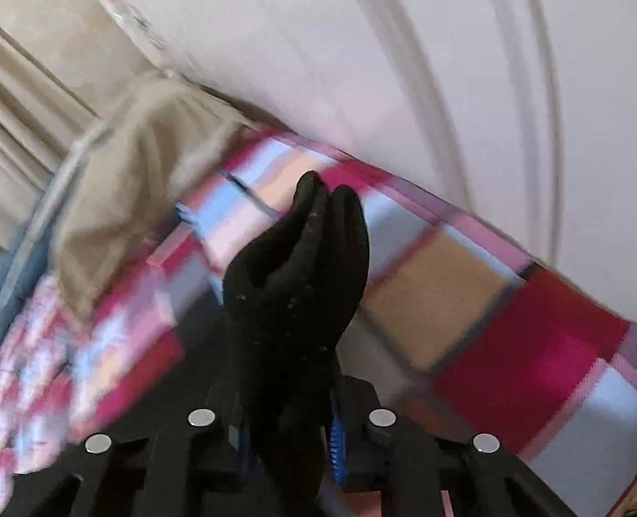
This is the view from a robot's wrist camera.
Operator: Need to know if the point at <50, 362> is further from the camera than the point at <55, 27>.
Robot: No.
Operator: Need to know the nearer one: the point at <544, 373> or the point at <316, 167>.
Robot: The point at <544, 373> is closest.
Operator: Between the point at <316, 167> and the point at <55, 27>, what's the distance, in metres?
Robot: Best guess: 1.613 m.
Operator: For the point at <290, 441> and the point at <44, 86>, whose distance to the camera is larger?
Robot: The point at <44, 86> is more distant.
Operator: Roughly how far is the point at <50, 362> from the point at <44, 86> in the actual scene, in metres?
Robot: The distance is about 1.369 m.
